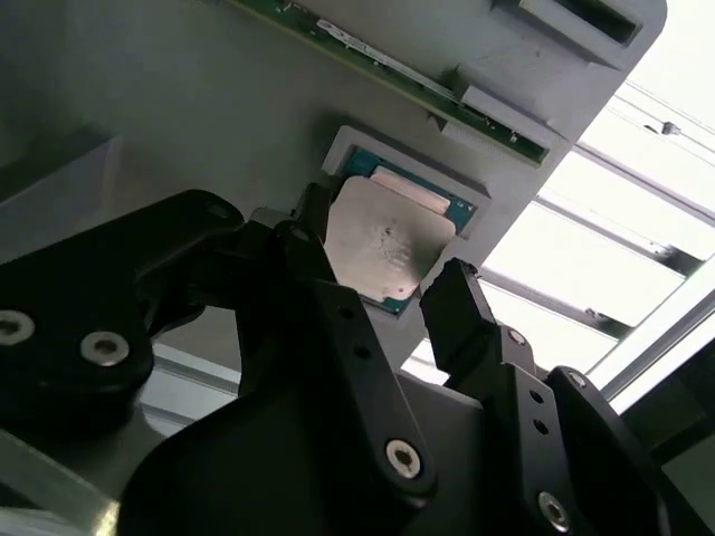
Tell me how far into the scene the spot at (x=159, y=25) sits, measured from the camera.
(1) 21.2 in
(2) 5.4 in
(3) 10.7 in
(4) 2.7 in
(2) 5.4 in
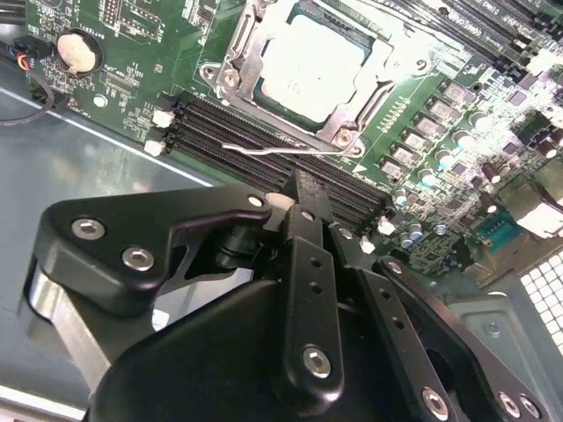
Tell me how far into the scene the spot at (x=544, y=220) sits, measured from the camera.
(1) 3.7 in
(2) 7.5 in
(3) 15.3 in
(2) 7.5 in
